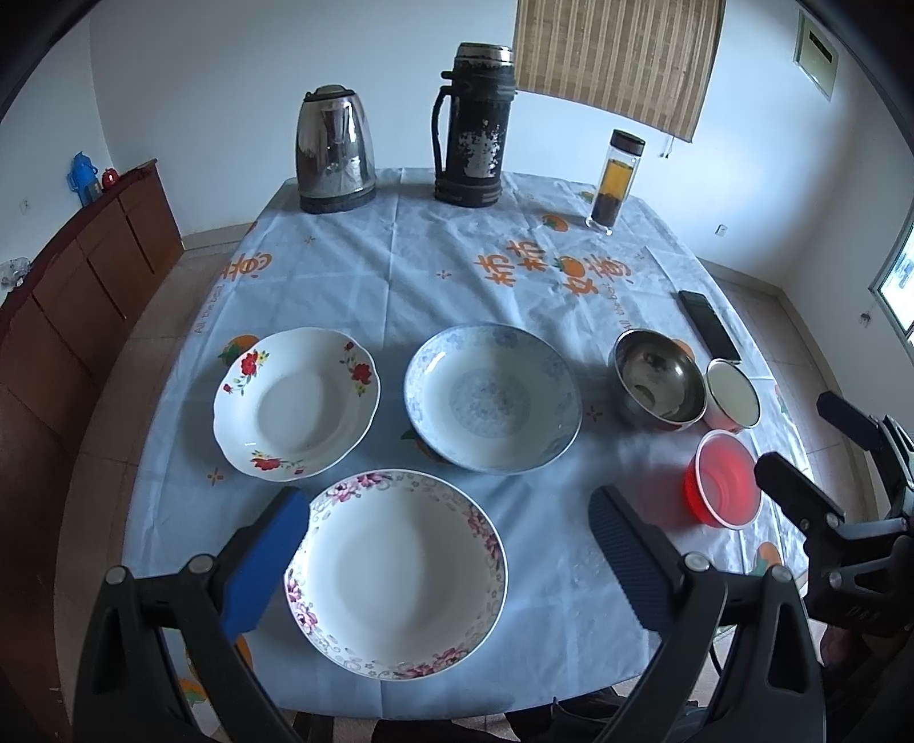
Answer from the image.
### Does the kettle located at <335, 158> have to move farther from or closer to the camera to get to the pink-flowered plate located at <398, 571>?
closer

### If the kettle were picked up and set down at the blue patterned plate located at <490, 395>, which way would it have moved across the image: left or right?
right

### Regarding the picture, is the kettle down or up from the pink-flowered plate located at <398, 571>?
up

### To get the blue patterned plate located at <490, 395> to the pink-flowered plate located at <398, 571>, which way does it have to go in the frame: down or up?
down

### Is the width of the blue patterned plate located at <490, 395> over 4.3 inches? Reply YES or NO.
YES

